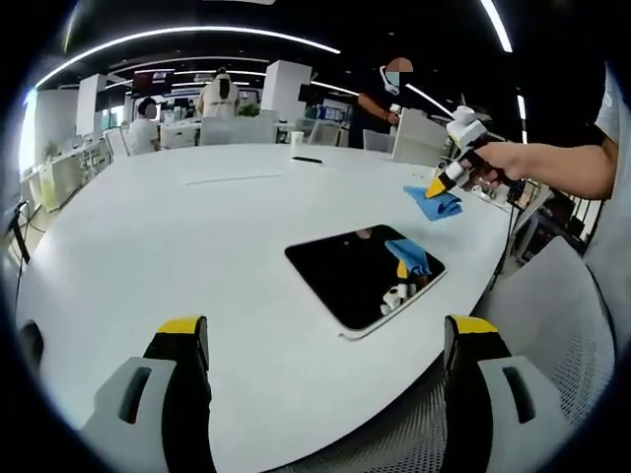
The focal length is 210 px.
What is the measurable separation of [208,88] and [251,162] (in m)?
1.87

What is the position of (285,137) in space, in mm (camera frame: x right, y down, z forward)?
(-663, -1653, 3310)

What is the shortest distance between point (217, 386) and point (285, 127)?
11.988 ft

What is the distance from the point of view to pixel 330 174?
76.5 cm

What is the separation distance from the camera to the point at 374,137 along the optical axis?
5.213 ft

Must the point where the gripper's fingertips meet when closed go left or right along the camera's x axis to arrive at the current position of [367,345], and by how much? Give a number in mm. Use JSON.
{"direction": "right", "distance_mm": 49}

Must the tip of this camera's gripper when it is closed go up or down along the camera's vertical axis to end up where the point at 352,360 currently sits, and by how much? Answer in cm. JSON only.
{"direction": "down", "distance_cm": 7.6}

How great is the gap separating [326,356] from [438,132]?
1785mm

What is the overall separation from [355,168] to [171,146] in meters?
2.47

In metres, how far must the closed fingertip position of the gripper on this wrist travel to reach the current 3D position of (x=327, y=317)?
0.11

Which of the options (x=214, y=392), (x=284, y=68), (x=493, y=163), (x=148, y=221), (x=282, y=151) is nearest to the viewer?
(x=214, y=392)

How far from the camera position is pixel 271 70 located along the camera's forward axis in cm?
375.2

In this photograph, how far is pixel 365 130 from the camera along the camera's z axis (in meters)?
1.56

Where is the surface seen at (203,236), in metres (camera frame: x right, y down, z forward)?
(-0.198, 0.006, 0.304)

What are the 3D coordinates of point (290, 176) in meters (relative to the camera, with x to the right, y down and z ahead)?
(-0.108, -0.182, 0.655)

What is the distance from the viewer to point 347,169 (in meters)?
0.88

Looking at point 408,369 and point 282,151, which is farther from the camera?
point 282,151

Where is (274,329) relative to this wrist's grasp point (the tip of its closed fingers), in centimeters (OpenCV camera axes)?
(-4.8, 4.9, 7.2)

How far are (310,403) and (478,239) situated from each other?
62.1 centimetres

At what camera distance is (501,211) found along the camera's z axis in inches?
40.82

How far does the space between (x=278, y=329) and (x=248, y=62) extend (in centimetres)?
595.8

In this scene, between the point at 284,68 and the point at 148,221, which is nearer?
the point at 148,221

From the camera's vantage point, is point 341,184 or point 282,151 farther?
point 282,151

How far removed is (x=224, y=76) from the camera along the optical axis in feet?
5.45

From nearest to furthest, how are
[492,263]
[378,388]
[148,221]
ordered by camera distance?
[378,388] < [148,221] < [492,263]

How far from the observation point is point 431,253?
382 millimetres

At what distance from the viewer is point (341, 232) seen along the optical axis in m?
0.40
